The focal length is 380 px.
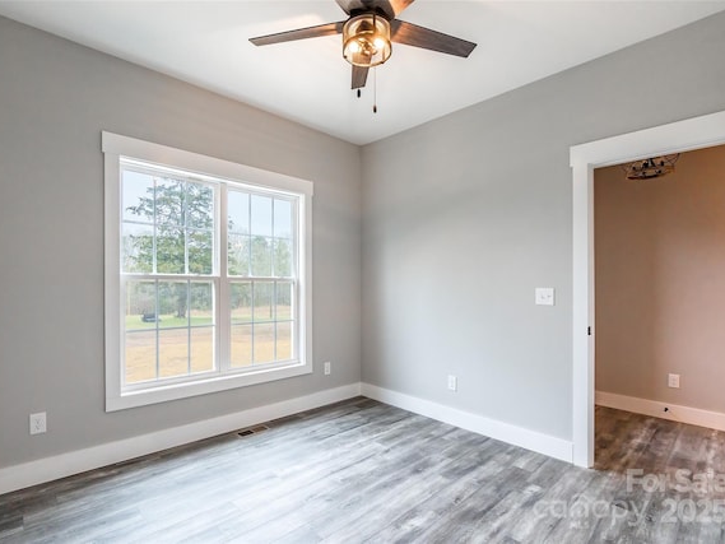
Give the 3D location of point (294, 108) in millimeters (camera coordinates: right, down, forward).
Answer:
(-618, -1482, 3471)

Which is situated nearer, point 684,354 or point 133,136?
point 133,136

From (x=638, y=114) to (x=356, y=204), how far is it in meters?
2.61

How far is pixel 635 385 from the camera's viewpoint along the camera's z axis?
3834 mm

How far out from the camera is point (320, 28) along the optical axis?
193 cm

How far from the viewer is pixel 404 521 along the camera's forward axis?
2.06 metres

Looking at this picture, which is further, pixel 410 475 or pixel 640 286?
pixel 640 286

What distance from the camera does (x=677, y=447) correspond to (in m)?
3.00

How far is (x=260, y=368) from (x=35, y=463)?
1649 millimetres

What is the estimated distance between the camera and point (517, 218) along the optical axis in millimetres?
3105

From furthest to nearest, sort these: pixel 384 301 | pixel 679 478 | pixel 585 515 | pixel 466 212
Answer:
1. pixel 384 301
2. pixel 466 212
3. pixel 679 478
4. pixel 585 515

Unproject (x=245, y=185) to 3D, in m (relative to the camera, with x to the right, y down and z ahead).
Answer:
(-1.06, -0.78, 3.41)

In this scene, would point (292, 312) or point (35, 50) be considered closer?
point (35, 50)

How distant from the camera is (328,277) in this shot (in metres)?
4.06

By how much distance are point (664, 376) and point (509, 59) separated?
3175 millimetres

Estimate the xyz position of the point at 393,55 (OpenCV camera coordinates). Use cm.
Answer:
(21, -151, 268)

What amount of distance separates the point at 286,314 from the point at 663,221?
3690 millimetres

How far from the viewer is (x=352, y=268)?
14.1 feet

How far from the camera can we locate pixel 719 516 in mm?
2133

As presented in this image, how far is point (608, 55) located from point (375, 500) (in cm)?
324

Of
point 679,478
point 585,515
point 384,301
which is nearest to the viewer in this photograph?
point 585,515

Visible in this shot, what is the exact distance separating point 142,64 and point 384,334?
10.4ft

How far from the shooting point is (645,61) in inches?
99.0
